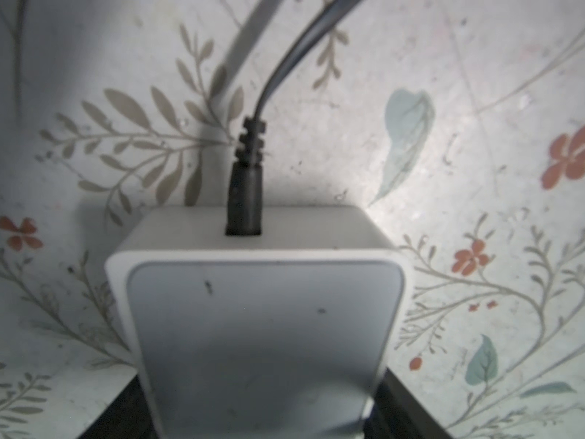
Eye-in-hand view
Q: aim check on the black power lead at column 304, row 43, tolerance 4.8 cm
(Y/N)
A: N
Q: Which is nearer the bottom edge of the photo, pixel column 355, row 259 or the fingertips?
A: the fingertips
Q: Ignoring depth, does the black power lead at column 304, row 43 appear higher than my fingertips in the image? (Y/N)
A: Y
